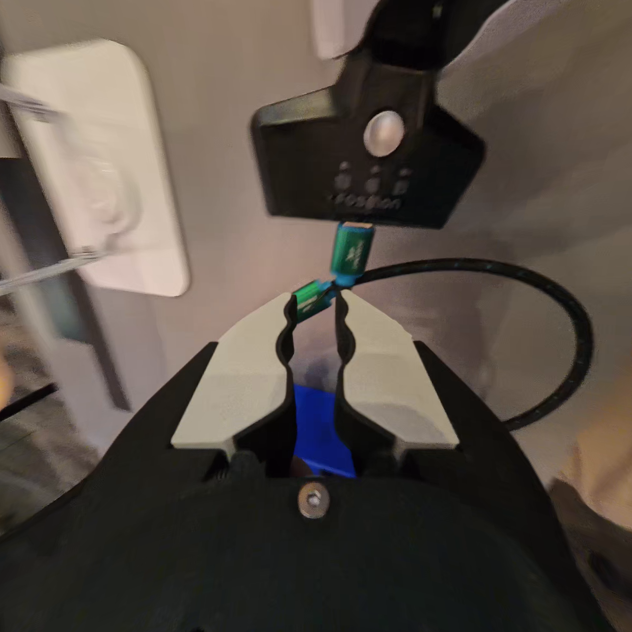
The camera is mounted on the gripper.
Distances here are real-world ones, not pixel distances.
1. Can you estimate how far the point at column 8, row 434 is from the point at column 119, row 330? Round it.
149 inches
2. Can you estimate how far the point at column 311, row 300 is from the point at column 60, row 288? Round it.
17 inches
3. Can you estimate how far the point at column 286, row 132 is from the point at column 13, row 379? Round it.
126 inches
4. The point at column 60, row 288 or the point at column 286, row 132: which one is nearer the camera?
the point at column 286, row 132
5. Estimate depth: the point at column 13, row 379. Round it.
84 inches
